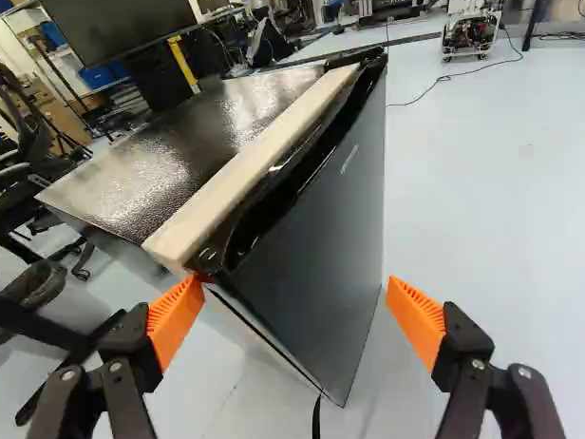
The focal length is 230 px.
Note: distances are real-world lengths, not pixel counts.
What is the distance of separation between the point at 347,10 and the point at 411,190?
6540 millimetres

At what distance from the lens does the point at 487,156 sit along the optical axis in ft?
4.299

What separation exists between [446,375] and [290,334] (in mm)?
183

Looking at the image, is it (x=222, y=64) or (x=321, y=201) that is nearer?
(x=321, y=201)

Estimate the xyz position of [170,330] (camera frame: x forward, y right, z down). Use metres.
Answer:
(0.127, -0.069, 0.063)

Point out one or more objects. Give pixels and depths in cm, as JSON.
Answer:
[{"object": "fridge", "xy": [314, 250], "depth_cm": 27.3}, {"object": "pale strip", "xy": [256, 164], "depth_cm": 22.7}]

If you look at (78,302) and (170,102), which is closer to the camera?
(78,302)

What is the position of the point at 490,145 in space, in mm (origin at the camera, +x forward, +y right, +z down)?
(1367, 1227, -455)

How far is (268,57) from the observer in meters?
4.647

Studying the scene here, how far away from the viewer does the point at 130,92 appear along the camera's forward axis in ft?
13.090

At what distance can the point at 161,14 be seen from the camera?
3.018 metres

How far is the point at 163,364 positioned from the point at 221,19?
23.063 ft

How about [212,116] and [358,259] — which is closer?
[212,116]

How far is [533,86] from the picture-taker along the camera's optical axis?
5.661 ft

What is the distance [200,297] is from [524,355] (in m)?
0.989

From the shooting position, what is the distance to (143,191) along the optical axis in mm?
262

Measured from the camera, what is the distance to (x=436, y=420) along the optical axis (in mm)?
594

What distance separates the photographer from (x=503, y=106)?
5.361ft
